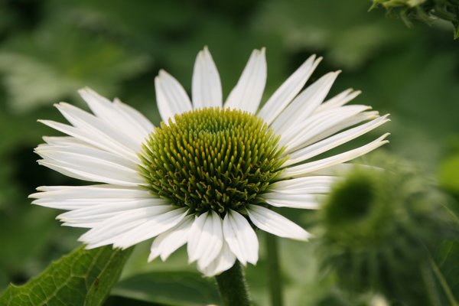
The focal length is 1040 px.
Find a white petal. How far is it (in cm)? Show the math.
Pixel: (93, 170)
Opposite edges: (39, 160), (144, 181)
Size in the image = sqrt((144 - 39)**2 + (181 - 160)**2) = 107 px
Physical size ~ 2.7 cm
Distance from the camera = focal length * physical size / size in the image = 1040 * 2.7 / 107 = 26.2 cm
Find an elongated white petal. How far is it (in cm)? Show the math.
Pixel: (332, 159)
Opposite edges: (281, 177), (387, 141)
Size in the image = sqrt((387 - 281)**2 + (177 - 141)**2) = 112 px
Physical size ~ 2.6 cm
Distance from the camera = focal length * physical size / size in the image = 1040 * 2.6 / 112 = 24.1 cm
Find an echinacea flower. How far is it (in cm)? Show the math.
Pixel: (202, 161)
Opposite edges: (30, 195), (385, 118)
Size in the image = sqrt((385 - 30)**2 + (195 - 118)**2) = 363 px
Physical size ~ 9.2 cm
Distance from the camera = focal length * physical size / size in the image = 1040 * 9.2 / 363 = 26.4 cm
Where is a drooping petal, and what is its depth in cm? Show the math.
Pixel: (90, 196)
Opposite edges: (29, 196), (165, 200)
Size in the image = sqrt((165 - 29)**2 + (200 - 196)**2) = 136 px
Physical size ~ 3.2 cm
Distance from the camera = focal length * physical size / size in the image = 1040 * 3.2 / 136 = 24.5 cm
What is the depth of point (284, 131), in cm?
27.2
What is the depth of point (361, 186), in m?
0.203
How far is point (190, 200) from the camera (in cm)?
25.7
